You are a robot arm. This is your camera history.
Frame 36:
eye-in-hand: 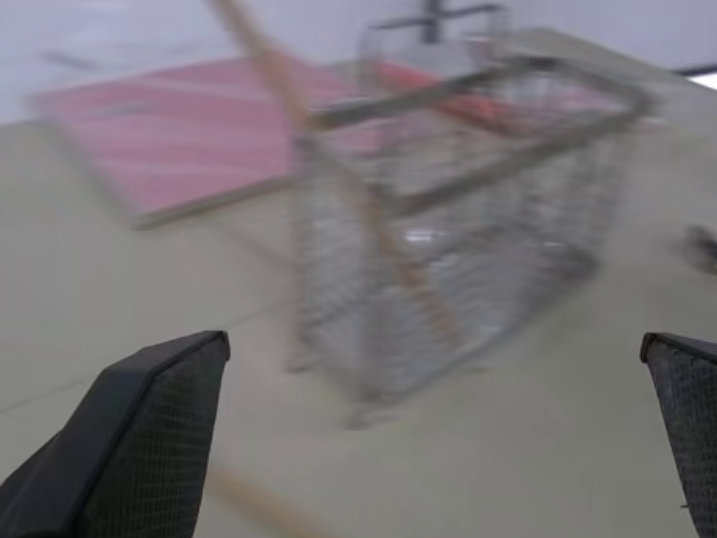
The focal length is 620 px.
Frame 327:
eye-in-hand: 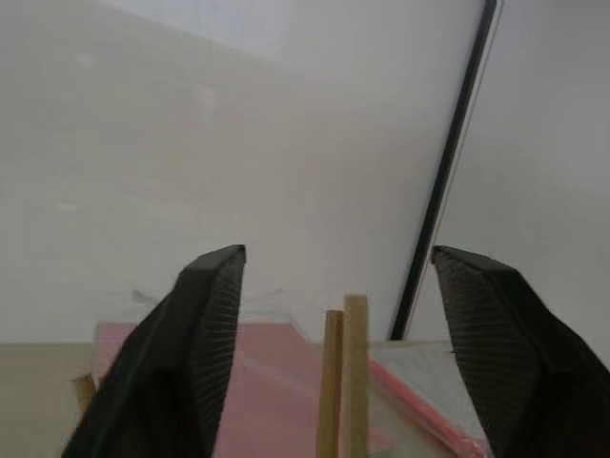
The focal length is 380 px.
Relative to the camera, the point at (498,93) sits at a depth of 80.2 centimeters.
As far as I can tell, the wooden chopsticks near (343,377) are 11.9 centimeters from the camera.
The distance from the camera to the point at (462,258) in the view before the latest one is 39.9 centimeters.
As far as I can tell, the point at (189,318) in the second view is 6.5 centimeters from the camera.
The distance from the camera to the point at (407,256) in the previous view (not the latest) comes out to 31.6 centimeters.
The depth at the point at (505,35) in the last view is 79.0 centimeters.
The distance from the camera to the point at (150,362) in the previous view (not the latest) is 7.9 centimeters.
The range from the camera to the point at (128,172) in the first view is 51.7 centimeters.
